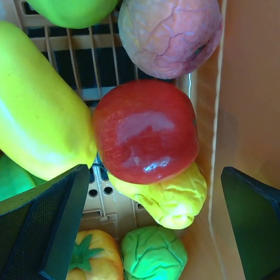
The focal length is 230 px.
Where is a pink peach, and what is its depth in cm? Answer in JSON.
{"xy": [168, 35], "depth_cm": 12.7}
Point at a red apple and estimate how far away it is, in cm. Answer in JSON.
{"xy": [145, 131], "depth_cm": 14.6}
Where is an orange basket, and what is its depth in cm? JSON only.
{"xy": [276, 87], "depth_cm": 11.6}
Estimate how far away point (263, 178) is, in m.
0.14
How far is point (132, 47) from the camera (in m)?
0.14
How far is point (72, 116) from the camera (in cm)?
15.3
